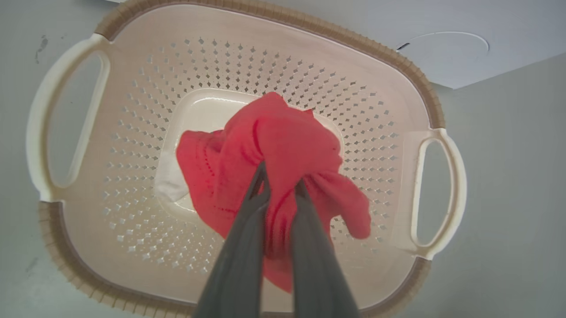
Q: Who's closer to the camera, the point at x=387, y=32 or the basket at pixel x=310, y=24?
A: basket at pixel x=310, y=24
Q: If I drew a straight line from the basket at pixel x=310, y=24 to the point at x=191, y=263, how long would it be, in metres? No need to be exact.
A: 0.24
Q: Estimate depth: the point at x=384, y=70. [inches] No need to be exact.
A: 8
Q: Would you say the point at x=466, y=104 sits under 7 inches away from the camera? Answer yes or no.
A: No.
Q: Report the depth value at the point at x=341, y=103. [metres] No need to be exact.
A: 0.28
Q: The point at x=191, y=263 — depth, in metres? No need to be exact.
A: 0.20
